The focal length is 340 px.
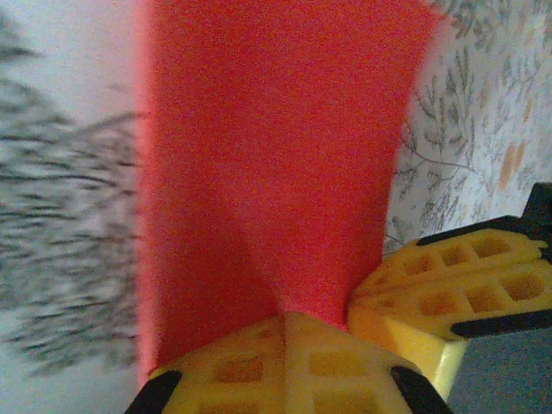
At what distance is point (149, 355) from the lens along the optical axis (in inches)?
2.63

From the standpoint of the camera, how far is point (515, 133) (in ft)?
0.84

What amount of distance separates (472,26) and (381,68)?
8.2cm

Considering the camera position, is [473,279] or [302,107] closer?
[302,107]

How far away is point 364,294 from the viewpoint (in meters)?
0.12

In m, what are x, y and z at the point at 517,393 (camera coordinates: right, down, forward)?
(0.066, 0.052, 0.092)

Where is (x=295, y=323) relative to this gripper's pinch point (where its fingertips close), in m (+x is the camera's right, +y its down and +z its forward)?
(0.002, -0.005, -0.010)

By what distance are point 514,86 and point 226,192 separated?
24.3cm

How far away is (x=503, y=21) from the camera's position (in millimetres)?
180

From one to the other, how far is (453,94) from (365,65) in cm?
7.6

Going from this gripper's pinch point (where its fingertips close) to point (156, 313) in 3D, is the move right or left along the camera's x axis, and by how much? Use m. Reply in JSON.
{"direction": "left", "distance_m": 0.026}

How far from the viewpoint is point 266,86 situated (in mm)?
73

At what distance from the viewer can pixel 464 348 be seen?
88 mm

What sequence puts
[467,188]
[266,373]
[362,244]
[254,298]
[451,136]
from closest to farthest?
[266,373] → [254,298] → [362,244] → [451,136] → [467,188]

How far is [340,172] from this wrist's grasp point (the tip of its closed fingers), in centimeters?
4.8

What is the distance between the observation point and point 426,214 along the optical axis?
0.16m

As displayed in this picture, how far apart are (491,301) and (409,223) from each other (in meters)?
0.05

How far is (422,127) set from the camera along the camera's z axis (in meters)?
0.14

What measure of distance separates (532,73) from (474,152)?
0.12 metres

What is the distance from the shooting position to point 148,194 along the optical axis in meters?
0.06

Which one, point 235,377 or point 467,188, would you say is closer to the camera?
point 235,377

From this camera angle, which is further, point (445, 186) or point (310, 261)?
point (445, 186)

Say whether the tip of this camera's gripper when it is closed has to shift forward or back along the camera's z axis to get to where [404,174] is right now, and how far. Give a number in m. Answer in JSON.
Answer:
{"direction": "forward", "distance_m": 0.038}

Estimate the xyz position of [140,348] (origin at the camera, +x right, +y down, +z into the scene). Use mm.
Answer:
(-27, 27, 65)

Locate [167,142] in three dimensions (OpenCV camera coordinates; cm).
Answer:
(-2.0, -1.2, 6.0)

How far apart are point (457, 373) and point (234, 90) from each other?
9.4 centimetres

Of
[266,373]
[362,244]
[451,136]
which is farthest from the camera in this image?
[451,136]
